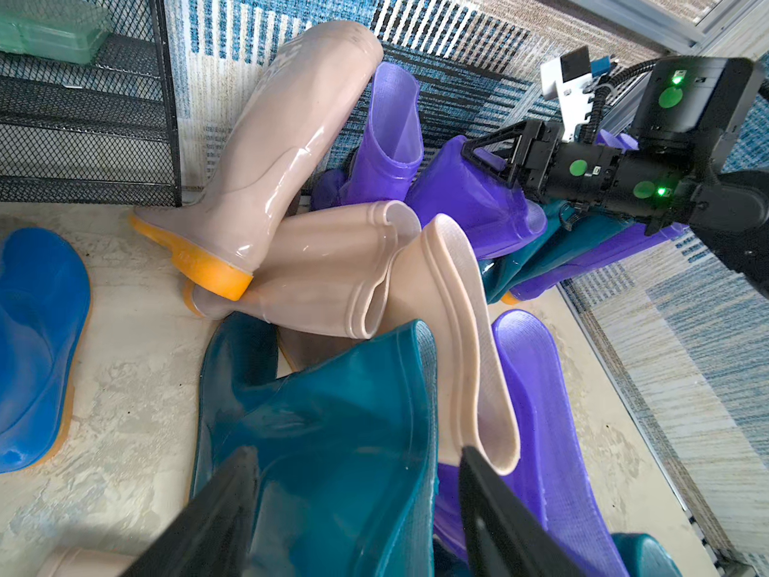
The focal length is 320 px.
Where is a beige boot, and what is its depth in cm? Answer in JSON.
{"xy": [216, 233], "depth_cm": 30.0}
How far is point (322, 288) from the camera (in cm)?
28.1
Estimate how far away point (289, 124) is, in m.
0.30
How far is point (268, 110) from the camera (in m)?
0.31
